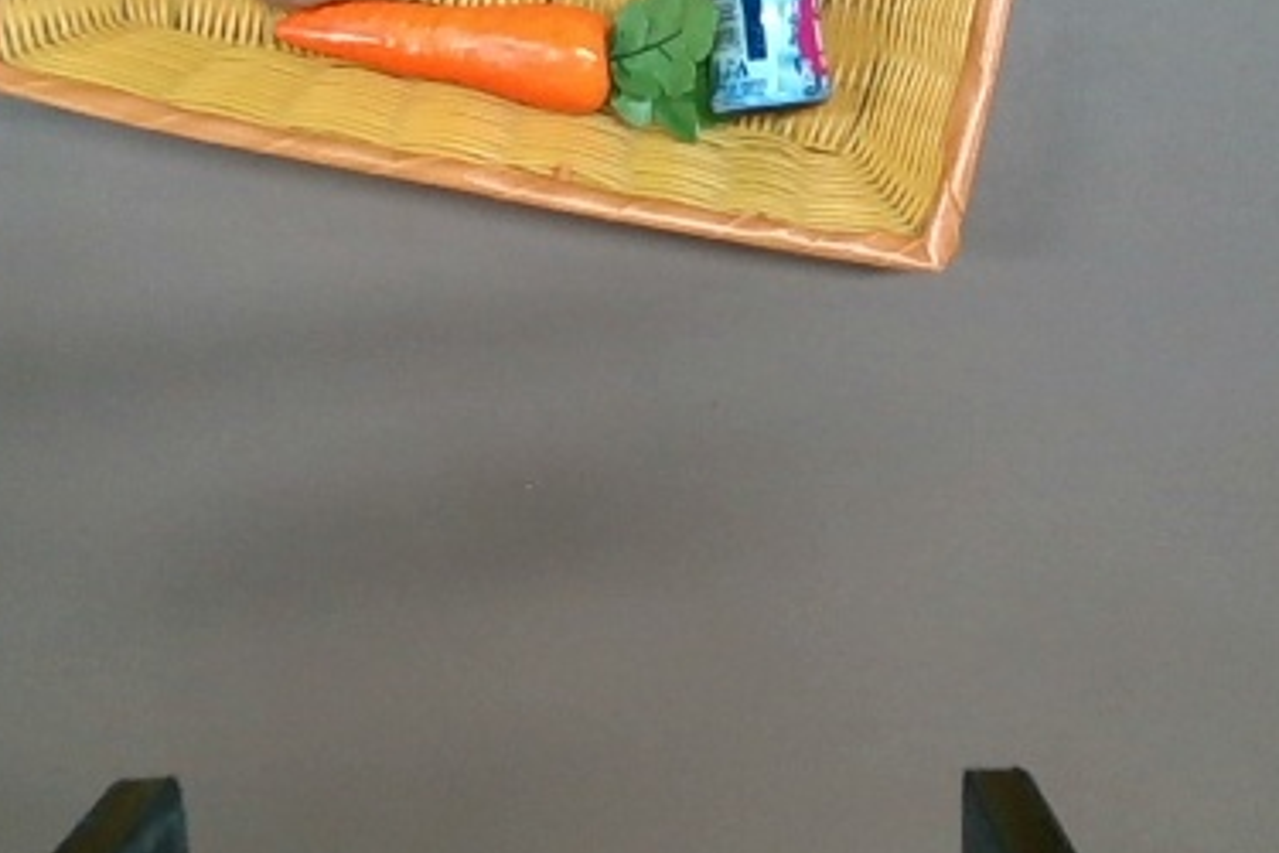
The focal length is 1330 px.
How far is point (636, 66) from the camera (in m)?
0.52
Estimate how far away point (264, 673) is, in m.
0.58
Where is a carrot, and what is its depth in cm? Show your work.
Position in the image: (540, 52)
Endpoints: (311, 52), (608, 59)
Size in the image = √((608 − 311)² + (59 − 52)²) = 297 px
True size ≈ 12.5 cm
Distance = focal length × true size ÷ size in the image = 1330 × 12.5 ÷ 297 = 56.0 cm
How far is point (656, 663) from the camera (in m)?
0.58
